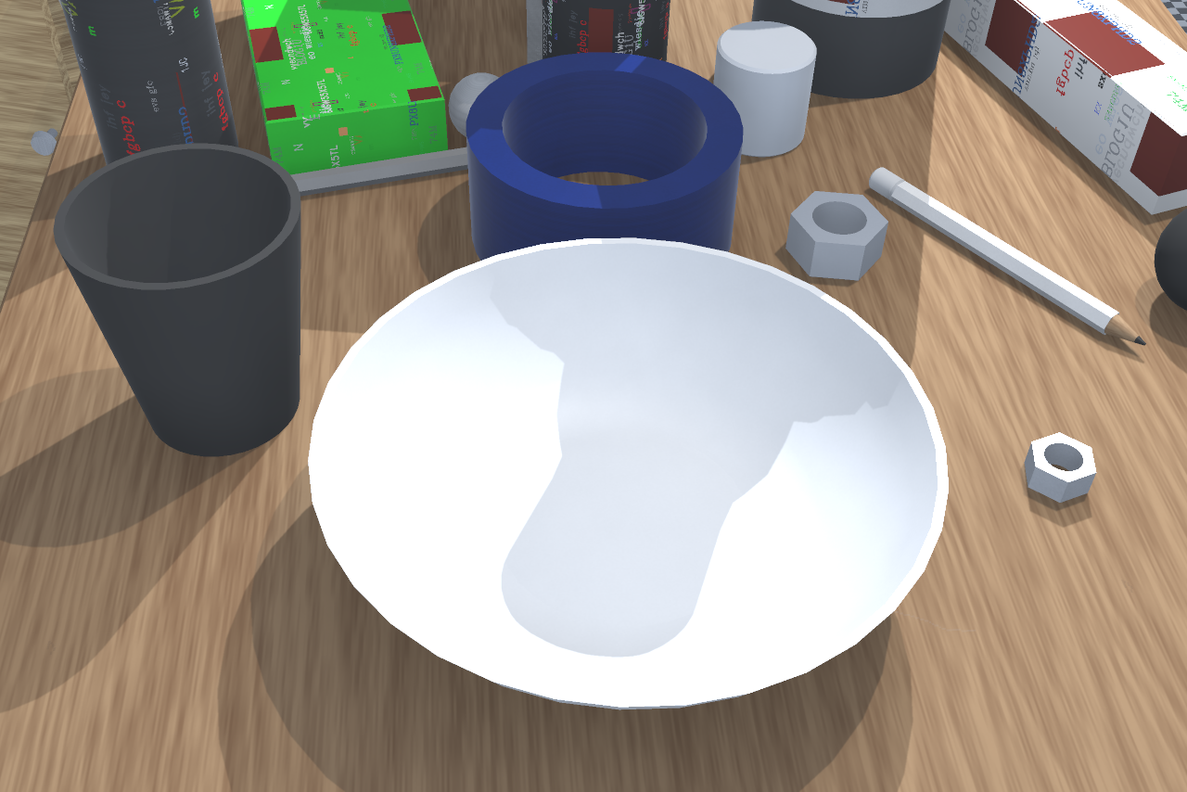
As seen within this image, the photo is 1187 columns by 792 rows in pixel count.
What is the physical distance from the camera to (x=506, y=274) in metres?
0.46

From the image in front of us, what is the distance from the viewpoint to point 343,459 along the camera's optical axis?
40.1 cm

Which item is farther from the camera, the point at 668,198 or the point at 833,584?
the point at 668,198

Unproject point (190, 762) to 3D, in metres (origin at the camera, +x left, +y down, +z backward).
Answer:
(0.109, 0.099, -0.367)

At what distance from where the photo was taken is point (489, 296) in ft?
1.49

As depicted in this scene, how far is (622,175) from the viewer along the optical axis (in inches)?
22.17

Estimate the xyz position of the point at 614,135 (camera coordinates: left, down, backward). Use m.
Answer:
(-0.008, -0.105, -0.552)

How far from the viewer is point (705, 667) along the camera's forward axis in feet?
1.24

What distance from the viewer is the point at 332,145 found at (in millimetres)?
546

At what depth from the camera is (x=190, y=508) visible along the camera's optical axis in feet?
1.41

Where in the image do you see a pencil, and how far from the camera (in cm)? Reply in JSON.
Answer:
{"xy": [1003, 256], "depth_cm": 51.8}

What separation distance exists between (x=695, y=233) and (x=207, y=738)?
240mm

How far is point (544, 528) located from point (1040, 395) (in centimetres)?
18.4

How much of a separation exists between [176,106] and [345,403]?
0.18m

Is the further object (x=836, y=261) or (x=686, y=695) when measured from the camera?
(x=836, y=261)

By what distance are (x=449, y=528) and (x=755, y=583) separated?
0.311 feet

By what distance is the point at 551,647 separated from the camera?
388mm

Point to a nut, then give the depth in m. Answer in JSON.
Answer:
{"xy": [1064, 457], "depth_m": 0.448}

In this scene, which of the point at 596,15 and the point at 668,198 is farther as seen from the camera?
the point at 596,15
